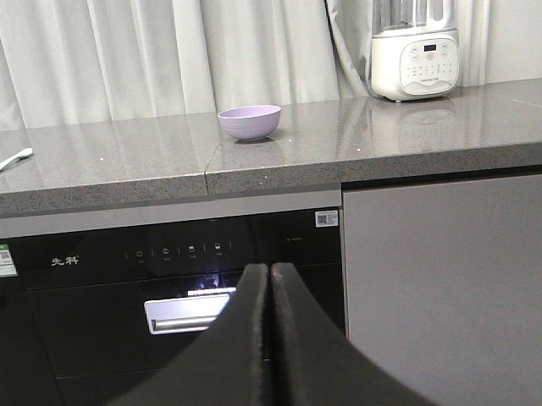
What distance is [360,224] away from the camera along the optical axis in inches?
29.85

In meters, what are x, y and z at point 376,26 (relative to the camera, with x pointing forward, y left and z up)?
(1.206, -0.303, 0.465)

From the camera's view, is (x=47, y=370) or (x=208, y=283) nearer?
(x=208, y=283)

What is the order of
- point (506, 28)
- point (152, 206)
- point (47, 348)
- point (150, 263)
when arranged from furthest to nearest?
point (506, 28) → point (47, 348) → point (150, 263) → point (152, 206)

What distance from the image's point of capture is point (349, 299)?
79.2cm

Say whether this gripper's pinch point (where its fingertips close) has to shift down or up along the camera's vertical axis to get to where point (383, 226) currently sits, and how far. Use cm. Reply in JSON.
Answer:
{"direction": "down", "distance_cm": 3.6}

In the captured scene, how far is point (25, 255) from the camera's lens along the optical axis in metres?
0.764

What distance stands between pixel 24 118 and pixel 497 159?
51.13 inches

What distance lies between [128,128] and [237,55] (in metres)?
0.386

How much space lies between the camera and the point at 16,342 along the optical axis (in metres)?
0.830

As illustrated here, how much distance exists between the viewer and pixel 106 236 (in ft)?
2.467

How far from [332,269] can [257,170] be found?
250 mm

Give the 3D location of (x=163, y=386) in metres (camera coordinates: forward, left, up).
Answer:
(0.063, 0.016, -0.029)

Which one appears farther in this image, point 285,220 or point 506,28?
point 506,28

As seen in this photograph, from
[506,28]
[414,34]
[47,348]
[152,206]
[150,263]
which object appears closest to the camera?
[152,206]

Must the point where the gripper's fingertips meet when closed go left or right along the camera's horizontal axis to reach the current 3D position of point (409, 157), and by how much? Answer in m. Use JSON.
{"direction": "right", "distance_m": 0.229}

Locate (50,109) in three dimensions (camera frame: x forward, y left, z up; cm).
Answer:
(131.2, 67.5, 24.8)

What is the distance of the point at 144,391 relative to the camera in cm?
6.1

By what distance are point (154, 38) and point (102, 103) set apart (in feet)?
0.851

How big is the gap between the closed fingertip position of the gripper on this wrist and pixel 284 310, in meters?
0.029

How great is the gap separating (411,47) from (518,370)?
0.745 metres

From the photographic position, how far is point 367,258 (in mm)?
784

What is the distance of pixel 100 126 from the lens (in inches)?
48.32

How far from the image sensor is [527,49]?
1229 mm

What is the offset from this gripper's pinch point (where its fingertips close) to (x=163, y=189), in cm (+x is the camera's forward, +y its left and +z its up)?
(58.1, 17.6, 3.1)

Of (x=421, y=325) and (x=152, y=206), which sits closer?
(x=152, y=206)

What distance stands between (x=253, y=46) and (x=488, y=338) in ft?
3.110
